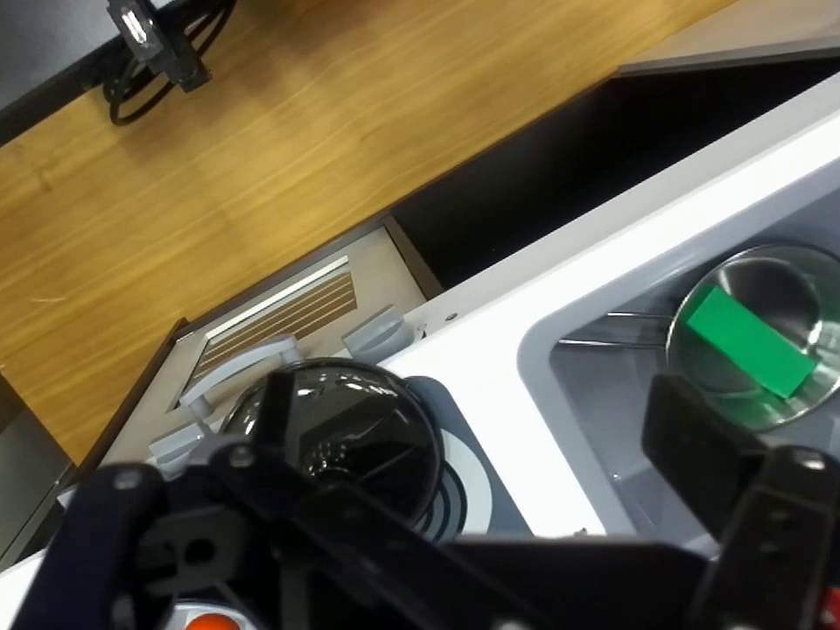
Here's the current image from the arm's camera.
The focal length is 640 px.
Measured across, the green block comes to 0.030 m.
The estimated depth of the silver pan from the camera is 0.397 m.
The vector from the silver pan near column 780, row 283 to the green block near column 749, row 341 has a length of 0.042 m.
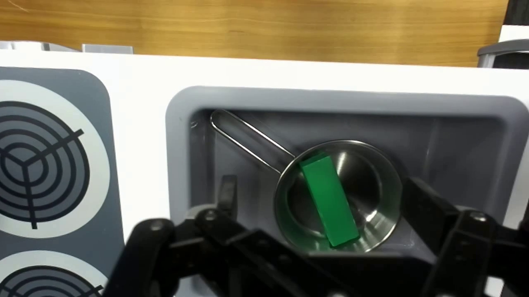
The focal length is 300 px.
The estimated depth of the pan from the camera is 0.292 m.
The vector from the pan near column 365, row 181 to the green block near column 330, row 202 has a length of 0.041 m.
